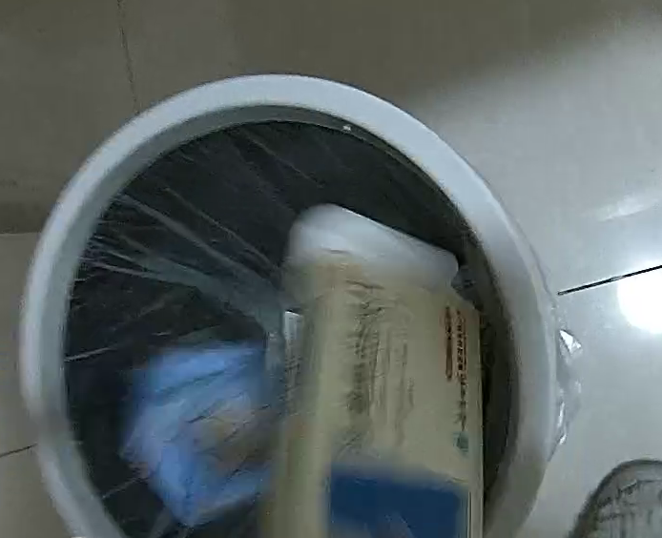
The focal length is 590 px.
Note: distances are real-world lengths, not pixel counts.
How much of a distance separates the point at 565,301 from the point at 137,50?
1.458 ft

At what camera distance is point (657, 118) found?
38.7cm

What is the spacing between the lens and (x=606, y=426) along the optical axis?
1.276ft

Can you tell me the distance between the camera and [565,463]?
398 mm

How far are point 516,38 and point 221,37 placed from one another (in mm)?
248

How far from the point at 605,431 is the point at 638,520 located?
2.83 inches

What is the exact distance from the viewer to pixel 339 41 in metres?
0.465

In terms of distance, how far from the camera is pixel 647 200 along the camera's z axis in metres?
0.389

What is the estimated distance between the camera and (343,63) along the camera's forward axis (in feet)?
1.534

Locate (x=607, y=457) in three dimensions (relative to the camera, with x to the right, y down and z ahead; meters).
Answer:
(0.206, 0.134, 0.387)

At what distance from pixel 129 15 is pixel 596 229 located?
0.474 metres

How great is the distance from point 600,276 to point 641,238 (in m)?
0.043

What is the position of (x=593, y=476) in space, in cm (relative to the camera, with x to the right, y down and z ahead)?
(19.7, 14.9, 38.9)

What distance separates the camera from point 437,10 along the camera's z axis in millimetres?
447

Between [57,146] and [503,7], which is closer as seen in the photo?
[503,7]

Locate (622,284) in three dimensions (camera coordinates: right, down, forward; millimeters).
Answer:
(210, 5, 392)

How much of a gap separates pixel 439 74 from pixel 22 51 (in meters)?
0.484

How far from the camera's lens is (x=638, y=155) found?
15.43 inches

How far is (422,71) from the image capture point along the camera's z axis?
0.454 metres
